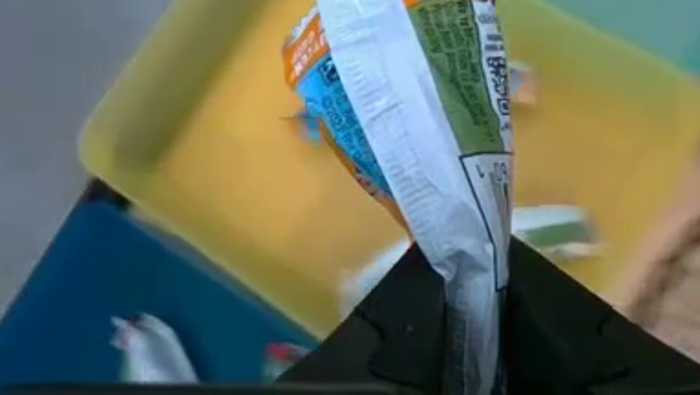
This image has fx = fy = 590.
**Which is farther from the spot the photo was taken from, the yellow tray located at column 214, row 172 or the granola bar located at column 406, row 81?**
yellow tray

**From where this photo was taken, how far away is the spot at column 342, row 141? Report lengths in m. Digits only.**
0.094

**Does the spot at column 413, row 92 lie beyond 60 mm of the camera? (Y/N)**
Y

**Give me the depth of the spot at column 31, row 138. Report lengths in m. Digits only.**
1.218

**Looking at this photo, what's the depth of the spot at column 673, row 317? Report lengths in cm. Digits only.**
29.4

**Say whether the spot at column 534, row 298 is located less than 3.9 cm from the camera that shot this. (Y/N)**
N

